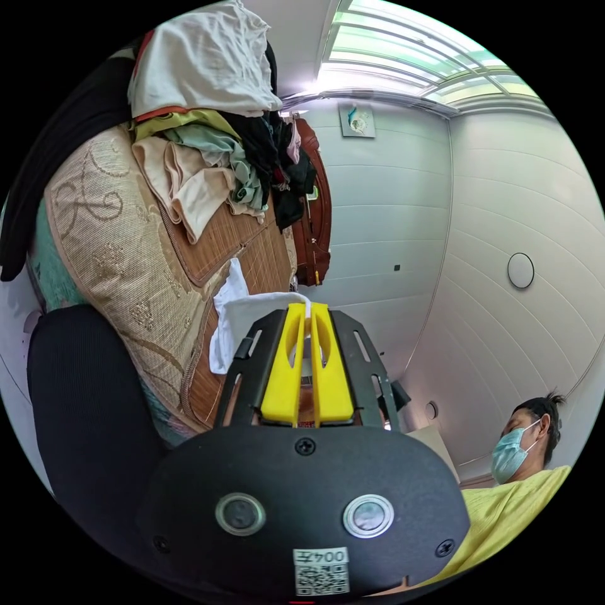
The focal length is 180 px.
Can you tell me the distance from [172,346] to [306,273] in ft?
8.482

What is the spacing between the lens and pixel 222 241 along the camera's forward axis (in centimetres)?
48.7

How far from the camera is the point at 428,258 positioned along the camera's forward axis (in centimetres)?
276.1

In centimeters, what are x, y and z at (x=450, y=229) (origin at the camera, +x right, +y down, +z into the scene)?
(259.7, -141.8, 233.7)

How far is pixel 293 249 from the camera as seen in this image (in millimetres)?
2333

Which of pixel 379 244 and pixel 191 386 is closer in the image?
pixel 191 386

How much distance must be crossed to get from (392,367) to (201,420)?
5419 millimetres

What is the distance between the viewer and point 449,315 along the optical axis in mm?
2768

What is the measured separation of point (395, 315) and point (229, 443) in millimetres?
3991

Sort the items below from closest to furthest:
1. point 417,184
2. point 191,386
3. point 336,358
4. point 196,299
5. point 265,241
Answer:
point 336,358 → point 191,386 → point 196,299 → point 265,241 → point 417,184

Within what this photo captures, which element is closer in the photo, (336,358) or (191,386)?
(336,358)

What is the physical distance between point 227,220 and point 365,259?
2.674m

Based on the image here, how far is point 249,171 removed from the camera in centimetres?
48.2

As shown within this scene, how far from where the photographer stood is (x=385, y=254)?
2752 millimetres

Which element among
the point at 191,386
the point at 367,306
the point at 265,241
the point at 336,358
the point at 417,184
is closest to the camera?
the point at 336,358

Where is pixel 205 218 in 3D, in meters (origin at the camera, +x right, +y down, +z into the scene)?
(-0.242, -0.225, 0.371)

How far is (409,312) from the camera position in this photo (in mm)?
3472

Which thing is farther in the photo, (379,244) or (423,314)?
(423,314)

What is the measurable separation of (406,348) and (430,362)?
81.0 centimetres

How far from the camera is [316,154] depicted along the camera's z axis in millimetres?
1803

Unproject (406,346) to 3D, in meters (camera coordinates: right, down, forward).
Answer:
(2.670, 0.935, 4.125)

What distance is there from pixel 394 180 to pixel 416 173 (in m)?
0.433

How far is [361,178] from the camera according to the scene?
2086mm
